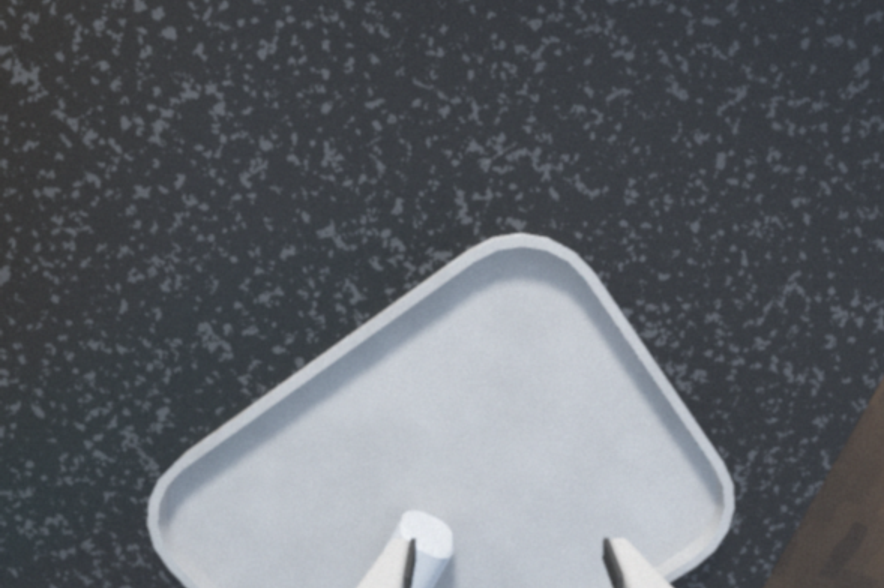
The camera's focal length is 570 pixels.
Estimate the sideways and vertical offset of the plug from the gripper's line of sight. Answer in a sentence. Correction is 29 millimeters left and 59 millimeters down.
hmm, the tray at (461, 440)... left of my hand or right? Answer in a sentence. I'm going with left.
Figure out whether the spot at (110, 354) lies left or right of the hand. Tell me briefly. Left.
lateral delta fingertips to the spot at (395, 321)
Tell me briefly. Should be 45 millimeters left.
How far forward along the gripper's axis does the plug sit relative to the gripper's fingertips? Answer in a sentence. That'd be 85 millimeters.
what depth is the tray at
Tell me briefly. 268 millimeters or so.
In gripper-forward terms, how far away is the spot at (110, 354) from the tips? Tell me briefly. About 112 millimeters, forward only.
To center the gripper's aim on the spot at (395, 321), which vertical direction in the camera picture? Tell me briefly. Up, in the camera frame.
